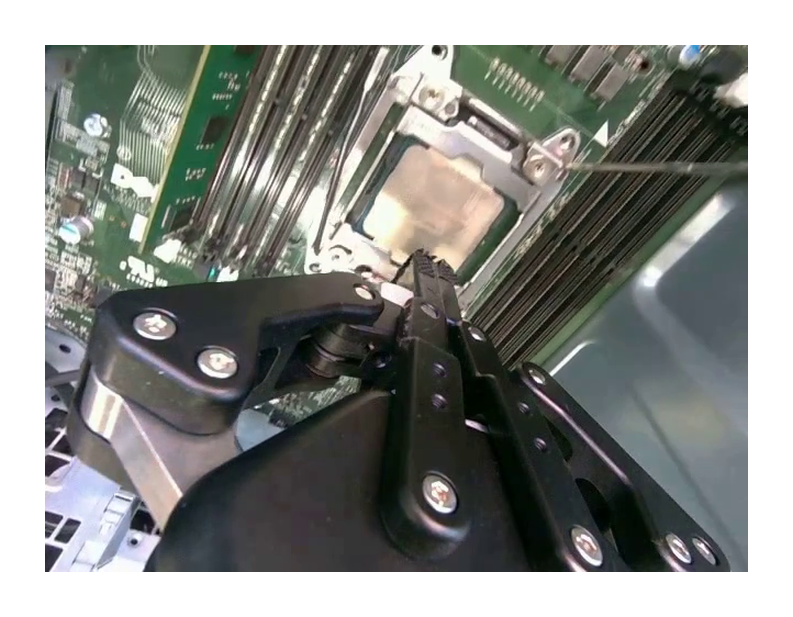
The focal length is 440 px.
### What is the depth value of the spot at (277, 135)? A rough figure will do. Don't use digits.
One hundred fifty-five millimetres

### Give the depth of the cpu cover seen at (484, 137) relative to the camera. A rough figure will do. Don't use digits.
One hundred fifty-two millimetres

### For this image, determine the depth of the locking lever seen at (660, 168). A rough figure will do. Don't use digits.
One hundred sixty-one millimetres

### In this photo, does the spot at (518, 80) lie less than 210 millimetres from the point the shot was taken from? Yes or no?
Yes

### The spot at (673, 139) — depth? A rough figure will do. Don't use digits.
One hundred fifty-four millimetres

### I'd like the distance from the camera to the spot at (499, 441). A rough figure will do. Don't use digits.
Eighty-seven millimetres

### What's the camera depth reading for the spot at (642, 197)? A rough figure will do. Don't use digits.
One hundred sixty-six millimetres

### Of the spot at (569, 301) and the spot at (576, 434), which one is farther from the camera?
The spot at (569, 301)

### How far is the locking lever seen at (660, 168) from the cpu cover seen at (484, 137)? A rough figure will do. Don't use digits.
Sixty-eight millimetres

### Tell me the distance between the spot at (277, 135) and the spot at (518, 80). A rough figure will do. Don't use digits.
Eighty-six millimetres

